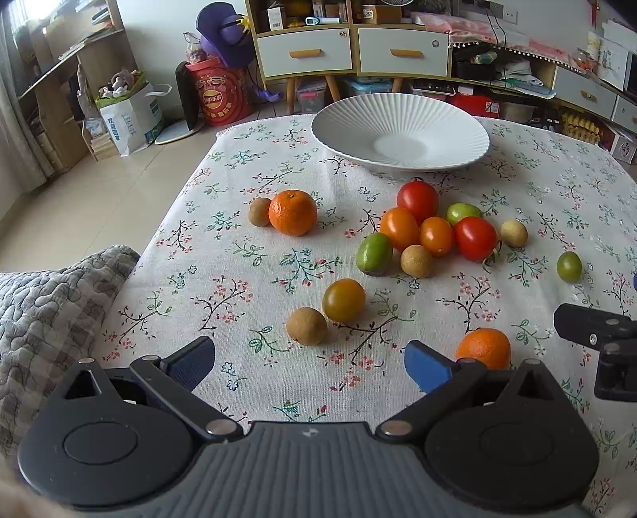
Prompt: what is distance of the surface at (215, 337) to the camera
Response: Estimated at 21.1 centimetres.

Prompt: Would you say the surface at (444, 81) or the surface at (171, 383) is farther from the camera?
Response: The surface at (444, 81) is deeper.

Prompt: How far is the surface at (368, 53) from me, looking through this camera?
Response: Close to 88.4 centimetres.

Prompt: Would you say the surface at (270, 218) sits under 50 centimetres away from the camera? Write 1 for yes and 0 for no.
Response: 1

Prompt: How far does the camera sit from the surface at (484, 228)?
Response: Estimated at 20.1 centimetres.

